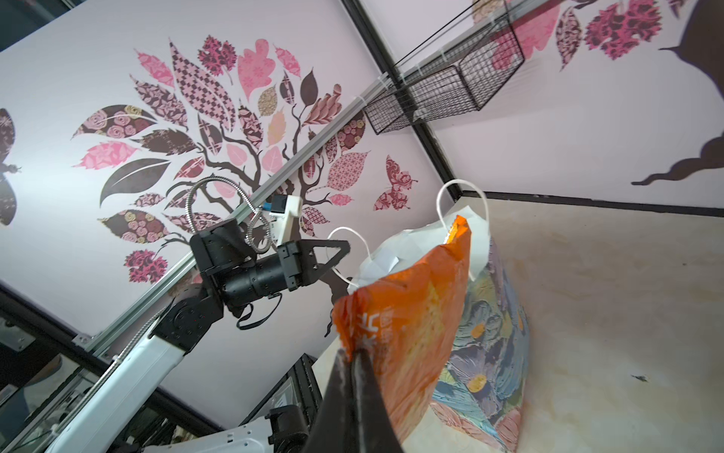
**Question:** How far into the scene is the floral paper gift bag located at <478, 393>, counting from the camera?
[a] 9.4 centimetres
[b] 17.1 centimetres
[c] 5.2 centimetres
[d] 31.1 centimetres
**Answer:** [d]

